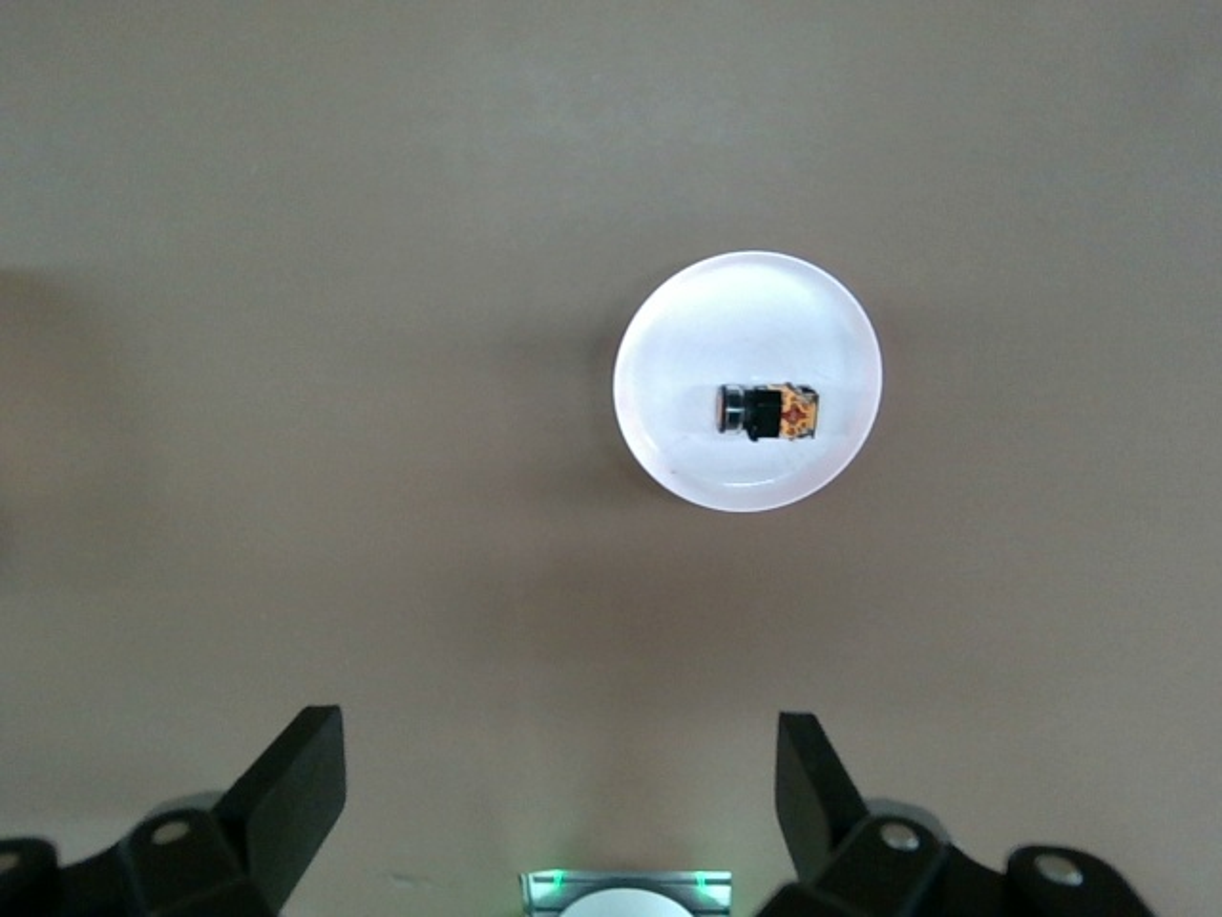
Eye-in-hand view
Measured across, the white plate @ (745, 316) comes to 18.6 cm.
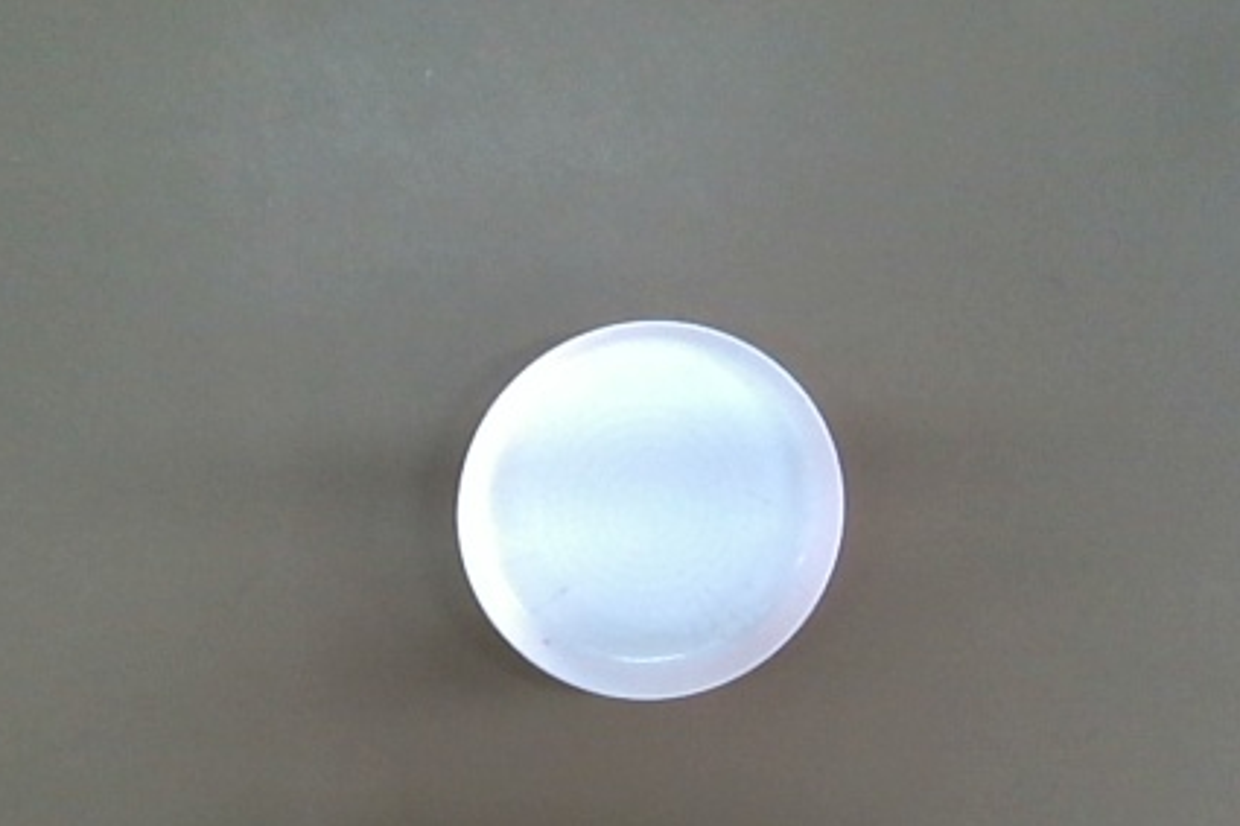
Measured across, the shiny white round plate comes to 18.4 cm.
